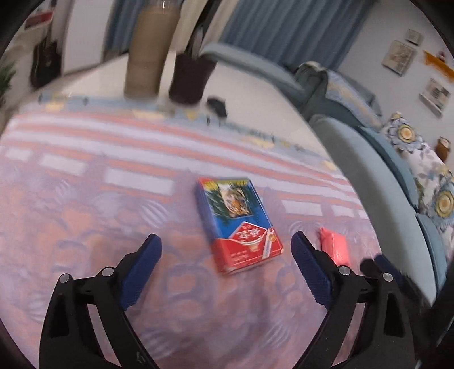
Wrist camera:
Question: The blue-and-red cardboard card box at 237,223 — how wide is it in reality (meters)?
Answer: 0.061 meters.

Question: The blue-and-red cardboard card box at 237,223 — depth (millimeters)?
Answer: 148 millimeters.

